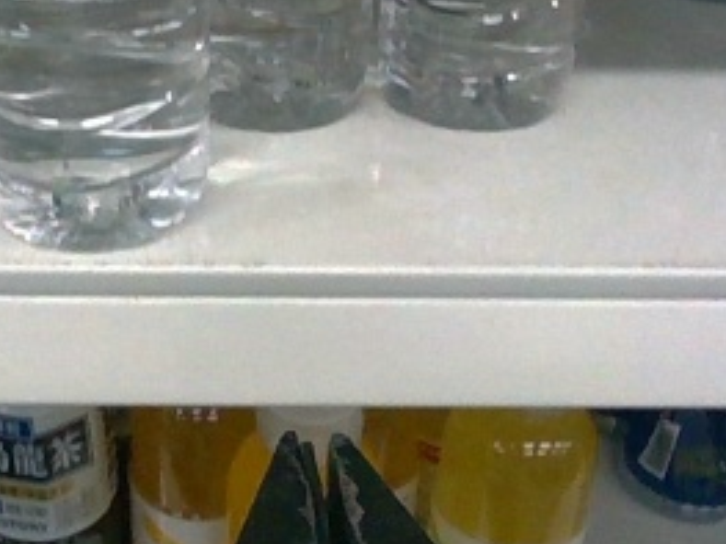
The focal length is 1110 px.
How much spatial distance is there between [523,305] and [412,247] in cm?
3.3

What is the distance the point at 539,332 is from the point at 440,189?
0.197 feet

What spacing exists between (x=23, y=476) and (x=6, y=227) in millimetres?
178

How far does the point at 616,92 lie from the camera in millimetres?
398

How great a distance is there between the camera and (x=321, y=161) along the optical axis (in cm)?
33.8

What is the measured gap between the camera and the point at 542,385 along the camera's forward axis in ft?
0.964

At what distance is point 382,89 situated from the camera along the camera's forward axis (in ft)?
1.246

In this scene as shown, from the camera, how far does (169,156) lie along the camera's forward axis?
0.945 feet

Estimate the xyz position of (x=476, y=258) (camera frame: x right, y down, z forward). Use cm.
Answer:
(2.8, -0.4, 29.5)

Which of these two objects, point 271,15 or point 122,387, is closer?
point 122,387

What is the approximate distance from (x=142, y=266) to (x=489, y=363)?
9.2 cm

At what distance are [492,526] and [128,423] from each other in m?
0.164

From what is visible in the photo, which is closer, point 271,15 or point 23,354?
point 23,354

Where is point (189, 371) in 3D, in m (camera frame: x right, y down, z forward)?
(-0.045, 0.026, 0.280)

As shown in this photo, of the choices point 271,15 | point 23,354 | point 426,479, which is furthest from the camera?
point 426,479

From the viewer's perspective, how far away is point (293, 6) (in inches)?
13.03

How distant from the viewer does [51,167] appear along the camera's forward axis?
275 mm

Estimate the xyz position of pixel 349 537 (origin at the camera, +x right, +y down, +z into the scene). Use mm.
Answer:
(-1, 20, 86)

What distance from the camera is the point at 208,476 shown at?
470 millimetres

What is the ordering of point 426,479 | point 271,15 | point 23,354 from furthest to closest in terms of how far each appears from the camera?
point 426,479 > point 271,15 > point 23,354

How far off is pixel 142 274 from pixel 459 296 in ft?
0.269

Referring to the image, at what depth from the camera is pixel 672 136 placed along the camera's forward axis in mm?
368
